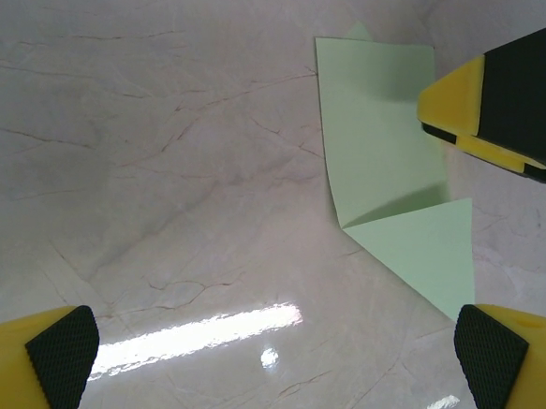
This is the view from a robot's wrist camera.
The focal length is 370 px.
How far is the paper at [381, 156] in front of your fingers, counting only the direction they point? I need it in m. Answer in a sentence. The along-axis distance from the fingertips to the paper at [381, 156] works out to 0.133 metres.
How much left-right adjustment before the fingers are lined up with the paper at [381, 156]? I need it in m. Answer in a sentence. Measured left/right from the fingertips, the paper at [381, 156] sits 0.064 metres to the right.
